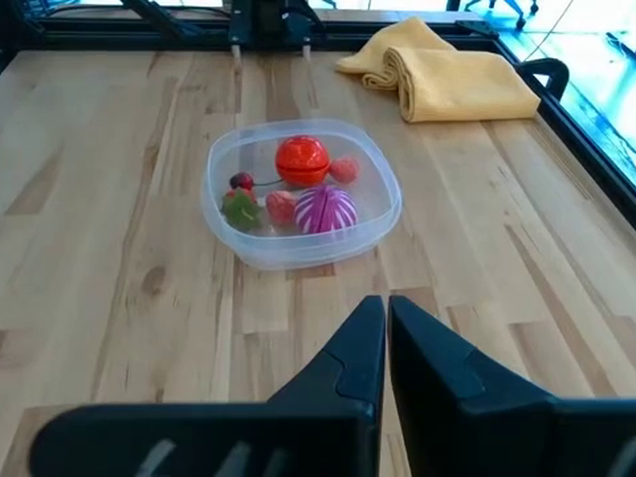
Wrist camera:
Need depth of the spot at pixel (139,313) from the camera.
(a) 8.1 centimeters
(b) 34.5 centimeters
(c) 16.7 centimeters
(d) 3.9 centimeters
b
From where this photo was taken, how far away is the spot at pixel (631,240)?
(a) 70.6 centimeters
(b) 121.6 centimeters
(c) 41.0 centimeters
(d) 23.8 centimeters
c
Does the spot at pixel (500,216) lie beyond 78 centimeters of the camera?
(a) Yes
(b) No
b
